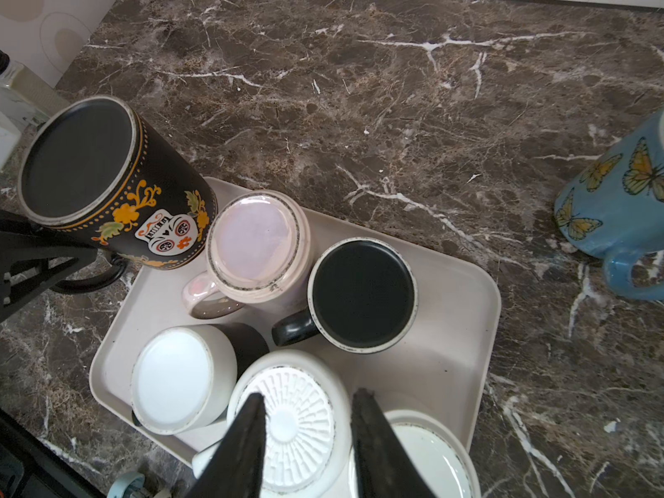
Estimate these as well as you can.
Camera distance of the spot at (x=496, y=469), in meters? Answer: roughly 0.250 m
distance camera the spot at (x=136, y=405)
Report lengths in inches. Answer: roughly 7.5 in
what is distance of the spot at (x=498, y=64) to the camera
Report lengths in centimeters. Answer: roughly 36.9 cm
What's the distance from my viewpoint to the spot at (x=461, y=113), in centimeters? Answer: roughly 35.4 cm
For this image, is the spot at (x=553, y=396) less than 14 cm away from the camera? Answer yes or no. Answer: no
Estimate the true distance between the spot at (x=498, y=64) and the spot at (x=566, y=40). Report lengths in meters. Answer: roughly 0.084 m
